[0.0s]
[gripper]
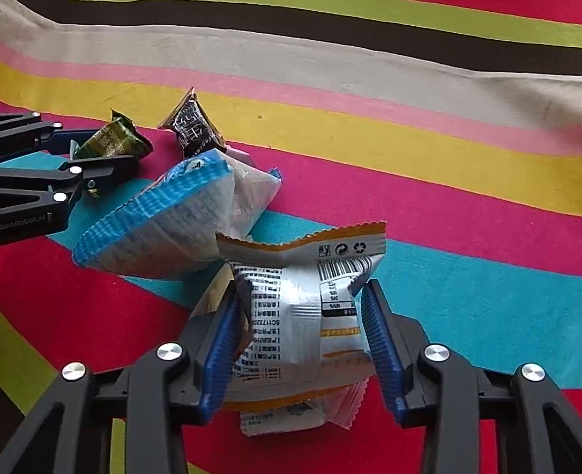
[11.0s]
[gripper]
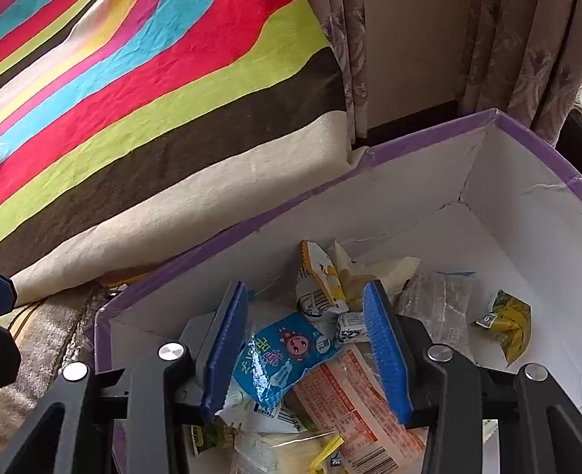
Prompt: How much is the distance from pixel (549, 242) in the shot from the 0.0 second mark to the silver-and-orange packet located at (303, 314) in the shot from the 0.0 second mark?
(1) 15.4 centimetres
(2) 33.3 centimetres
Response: 1

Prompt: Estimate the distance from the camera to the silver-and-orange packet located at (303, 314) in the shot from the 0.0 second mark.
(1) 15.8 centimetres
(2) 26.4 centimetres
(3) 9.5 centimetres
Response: 3

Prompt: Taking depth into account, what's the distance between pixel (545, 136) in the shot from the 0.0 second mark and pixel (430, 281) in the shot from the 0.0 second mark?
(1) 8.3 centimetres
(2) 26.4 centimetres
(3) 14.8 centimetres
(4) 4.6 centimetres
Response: 3

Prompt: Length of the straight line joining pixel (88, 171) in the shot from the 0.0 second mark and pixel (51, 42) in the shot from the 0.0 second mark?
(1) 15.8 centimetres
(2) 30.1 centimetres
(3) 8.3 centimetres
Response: 2

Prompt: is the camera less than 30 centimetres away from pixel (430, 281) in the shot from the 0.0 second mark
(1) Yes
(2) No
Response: 1

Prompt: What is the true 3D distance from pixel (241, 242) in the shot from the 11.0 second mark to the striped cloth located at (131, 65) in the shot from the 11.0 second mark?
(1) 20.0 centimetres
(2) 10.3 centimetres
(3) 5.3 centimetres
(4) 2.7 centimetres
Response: 1

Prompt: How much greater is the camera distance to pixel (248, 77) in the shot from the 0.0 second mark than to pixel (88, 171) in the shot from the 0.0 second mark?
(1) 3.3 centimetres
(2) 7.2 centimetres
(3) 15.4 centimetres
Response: 2

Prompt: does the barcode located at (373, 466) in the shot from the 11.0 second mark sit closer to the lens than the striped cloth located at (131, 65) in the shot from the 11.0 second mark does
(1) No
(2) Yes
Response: 2

